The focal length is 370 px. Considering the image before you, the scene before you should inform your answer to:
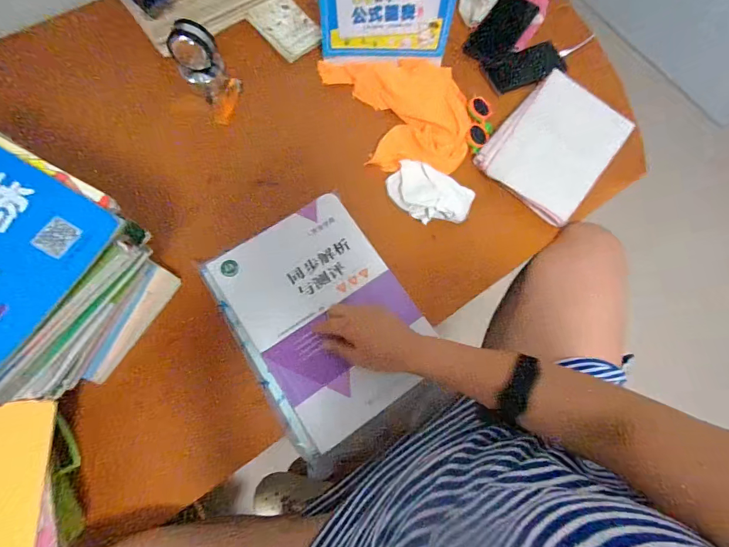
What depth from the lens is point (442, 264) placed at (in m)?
0.59

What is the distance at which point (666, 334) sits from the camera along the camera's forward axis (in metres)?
0.45

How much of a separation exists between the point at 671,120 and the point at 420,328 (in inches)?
23.49

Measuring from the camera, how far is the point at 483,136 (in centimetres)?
62.8

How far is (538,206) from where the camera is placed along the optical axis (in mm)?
585

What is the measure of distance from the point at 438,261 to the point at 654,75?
1.749 feet

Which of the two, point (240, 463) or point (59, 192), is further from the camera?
point (240, 463)

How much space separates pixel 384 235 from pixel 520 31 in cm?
47.4

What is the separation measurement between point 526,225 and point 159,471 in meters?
0.64

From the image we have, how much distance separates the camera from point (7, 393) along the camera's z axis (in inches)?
12.88

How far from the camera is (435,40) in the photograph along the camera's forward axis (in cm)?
60.4

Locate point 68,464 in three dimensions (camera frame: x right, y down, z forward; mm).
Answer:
(-366, 236, 452)

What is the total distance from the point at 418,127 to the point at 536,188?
21.4cm

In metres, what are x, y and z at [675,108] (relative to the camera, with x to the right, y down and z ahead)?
(0.542, -0.287, 0.636)

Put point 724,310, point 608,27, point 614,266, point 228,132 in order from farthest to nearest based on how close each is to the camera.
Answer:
point 608,27, point 228,132, point 614,266, point 724,310

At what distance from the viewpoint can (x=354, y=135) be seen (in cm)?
61.7

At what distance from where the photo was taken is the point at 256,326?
1.613ft

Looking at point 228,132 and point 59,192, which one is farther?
point 228,132

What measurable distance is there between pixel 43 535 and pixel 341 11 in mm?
764

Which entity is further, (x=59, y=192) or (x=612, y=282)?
(x=612, y=282)

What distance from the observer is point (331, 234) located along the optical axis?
531mm

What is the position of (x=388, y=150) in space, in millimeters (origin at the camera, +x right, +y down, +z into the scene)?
(41, -206, 612)

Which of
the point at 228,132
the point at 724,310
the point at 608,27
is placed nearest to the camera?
the point at 724,310
